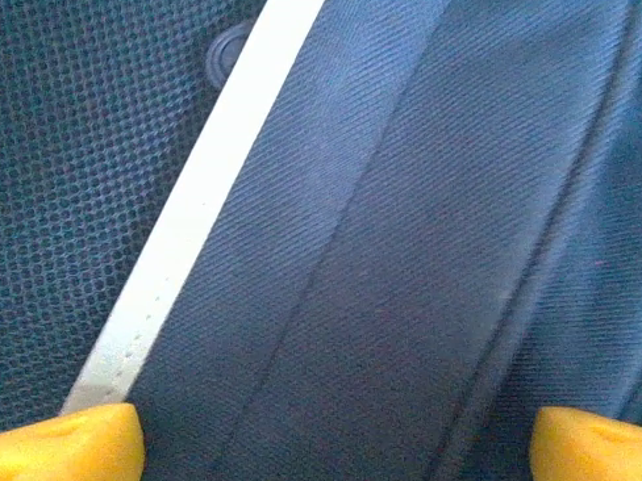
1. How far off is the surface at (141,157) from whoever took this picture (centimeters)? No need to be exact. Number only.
9
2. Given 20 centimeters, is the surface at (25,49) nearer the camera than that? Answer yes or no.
Yes.
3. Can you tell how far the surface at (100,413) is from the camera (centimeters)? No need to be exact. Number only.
9
